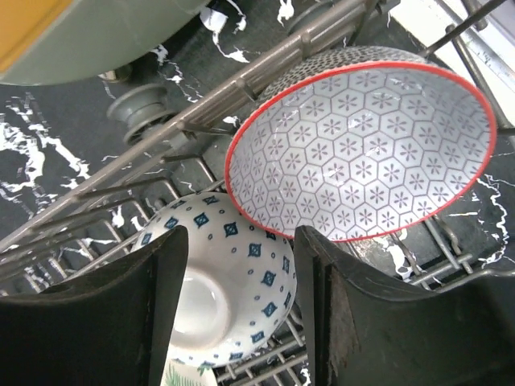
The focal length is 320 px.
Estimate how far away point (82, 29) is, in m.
0.137
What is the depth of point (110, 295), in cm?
6.7
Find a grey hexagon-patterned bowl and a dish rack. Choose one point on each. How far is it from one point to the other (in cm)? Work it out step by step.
Grey hexagon-patterned bowl: at (367, 138), depth ≈ 18.5 cm
Dish rack: at (100, 192), depth ≈ 15.1 cm
Difference in the image plane ≈ 14.3 cm
Depth difference = 18.5 − 15.1 = 3.4 cm
Total distance = √(difference in the image plane² + depth difference²) = √(14.3² + 3.4²) = 14.7 cm
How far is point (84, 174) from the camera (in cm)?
23.8
